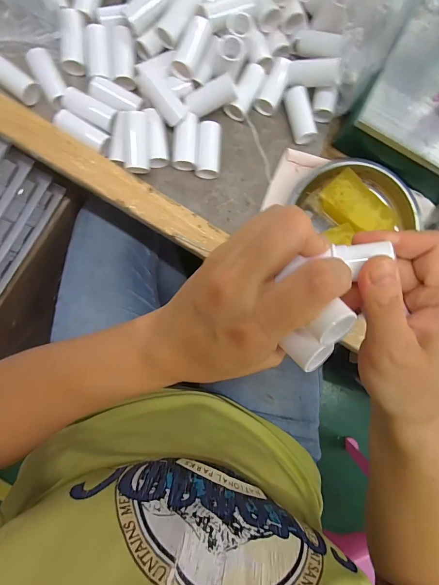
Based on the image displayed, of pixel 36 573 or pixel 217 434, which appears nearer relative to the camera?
pixel 36 573

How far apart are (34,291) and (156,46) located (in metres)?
0.422

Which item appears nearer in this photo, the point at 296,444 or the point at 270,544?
the point at 270,544

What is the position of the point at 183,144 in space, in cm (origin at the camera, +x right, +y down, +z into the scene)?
(-3.3, -13.4, 29.2)

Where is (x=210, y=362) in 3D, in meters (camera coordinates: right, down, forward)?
(-0.005, 0.038, 0.174)

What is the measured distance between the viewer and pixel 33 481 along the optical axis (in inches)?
12.73

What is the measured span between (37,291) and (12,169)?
9.29 inches

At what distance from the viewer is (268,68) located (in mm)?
302

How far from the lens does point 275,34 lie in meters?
0.296

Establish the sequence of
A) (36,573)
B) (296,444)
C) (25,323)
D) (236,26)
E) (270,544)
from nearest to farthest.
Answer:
(36,573), (270,544), (236,26), (296,444), (25,323)

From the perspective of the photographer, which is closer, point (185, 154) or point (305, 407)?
point (185, 154)

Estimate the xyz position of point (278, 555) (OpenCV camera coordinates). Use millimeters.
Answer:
(39, 174, 213)

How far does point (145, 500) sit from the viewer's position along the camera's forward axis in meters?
0.219

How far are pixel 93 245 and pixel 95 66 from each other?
22.9 centimetres

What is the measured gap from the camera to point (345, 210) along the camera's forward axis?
302 millimetres

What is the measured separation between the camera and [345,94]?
0.301 meters

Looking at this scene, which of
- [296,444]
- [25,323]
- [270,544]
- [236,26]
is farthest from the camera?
[25,323]

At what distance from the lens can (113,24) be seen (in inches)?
11.14

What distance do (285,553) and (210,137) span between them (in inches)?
13.06

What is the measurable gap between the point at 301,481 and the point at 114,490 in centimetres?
23.9

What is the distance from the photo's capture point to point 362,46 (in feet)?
0.899

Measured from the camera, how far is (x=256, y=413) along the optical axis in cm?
39.9

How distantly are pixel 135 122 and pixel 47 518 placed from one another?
294mm
